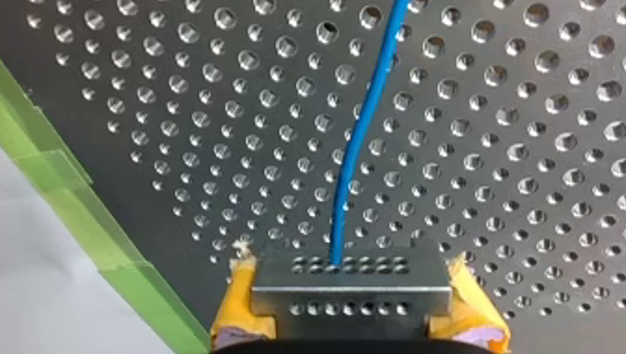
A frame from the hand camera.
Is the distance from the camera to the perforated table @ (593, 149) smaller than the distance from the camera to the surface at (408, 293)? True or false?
False.
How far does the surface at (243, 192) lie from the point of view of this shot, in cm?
Approximately 31 centimeters.
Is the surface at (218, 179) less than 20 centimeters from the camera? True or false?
False.
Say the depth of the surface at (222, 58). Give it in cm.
Approximately 26 centimeters.
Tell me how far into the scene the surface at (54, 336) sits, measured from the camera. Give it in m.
Approximately 0.47 meters.
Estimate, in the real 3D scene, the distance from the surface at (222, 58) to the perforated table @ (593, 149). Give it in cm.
Approximately 17 centimeters.
